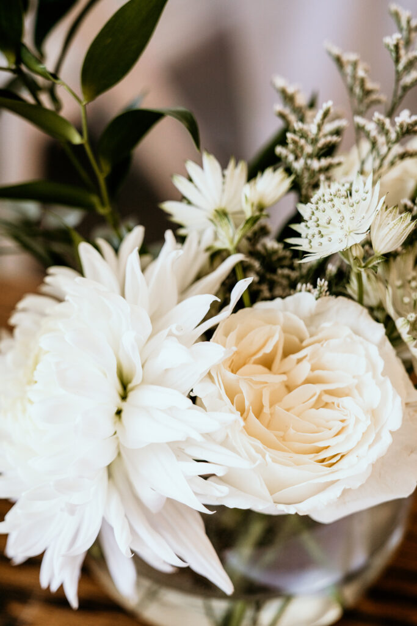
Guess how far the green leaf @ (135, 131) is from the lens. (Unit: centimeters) Somewhere near 34.1 cm.
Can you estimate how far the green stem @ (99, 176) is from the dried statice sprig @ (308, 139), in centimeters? Roughly 8.8 cm in a straight line.
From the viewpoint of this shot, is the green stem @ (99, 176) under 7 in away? nope
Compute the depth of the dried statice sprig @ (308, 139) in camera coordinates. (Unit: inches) The dried statice sprig @ (308, 139) sits about 12.2 in away.
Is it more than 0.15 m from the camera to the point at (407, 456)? yep
